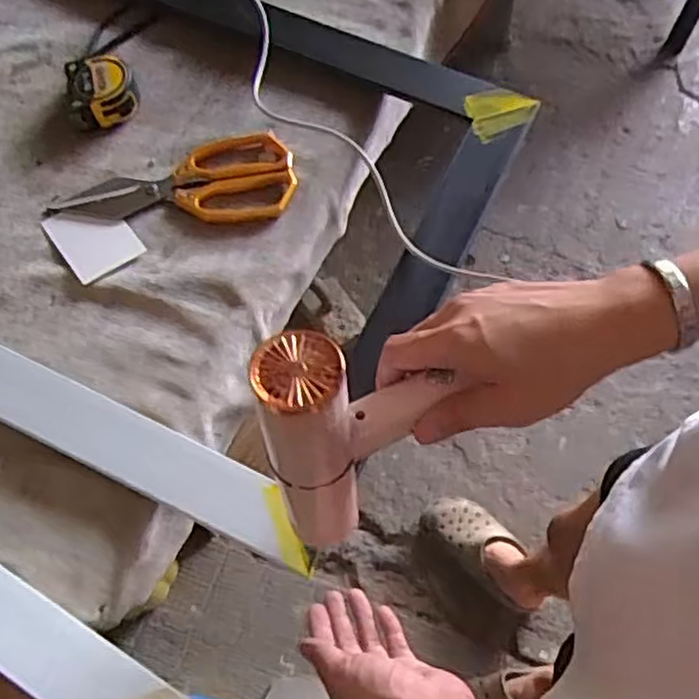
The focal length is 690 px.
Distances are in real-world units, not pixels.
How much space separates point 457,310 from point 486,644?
1010 mm

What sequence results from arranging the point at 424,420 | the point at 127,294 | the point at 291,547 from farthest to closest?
the point at 127,294 > the point at 291,547 > the point at 424,420

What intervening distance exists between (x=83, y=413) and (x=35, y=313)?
0.119 metres

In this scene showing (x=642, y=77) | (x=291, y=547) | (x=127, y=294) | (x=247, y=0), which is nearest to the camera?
(x=291, y=547)

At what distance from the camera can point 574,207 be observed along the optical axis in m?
1.587

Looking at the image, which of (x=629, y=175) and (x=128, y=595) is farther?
(x=629, y=175)

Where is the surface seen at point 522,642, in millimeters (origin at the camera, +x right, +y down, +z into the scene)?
(305, 515, 1221)

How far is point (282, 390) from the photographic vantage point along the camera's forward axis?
0.343 metres

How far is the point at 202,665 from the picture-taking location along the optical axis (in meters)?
1.202

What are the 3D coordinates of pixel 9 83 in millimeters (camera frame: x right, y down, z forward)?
(-351, -274, 711)

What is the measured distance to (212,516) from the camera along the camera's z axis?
52.6cm

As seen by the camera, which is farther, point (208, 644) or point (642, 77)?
point (642, 77)

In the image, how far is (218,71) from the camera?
74.3cm

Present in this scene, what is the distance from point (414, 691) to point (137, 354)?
1.127 ft

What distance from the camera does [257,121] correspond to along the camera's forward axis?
0.694 m

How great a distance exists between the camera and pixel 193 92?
2.326 ft

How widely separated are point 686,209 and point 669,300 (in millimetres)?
1438

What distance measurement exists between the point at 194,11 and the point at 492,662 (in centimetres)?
109.1

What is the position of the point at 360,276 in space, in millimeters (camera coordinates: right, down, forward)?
(25, -161, 1534)

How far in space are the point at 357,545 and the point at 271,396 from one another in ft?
3.353

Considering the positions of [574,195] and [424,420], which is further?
[574,195]

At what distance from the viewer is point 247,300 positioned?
2.017ft

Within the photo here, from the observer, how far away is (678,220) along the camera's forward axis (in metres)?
1.598
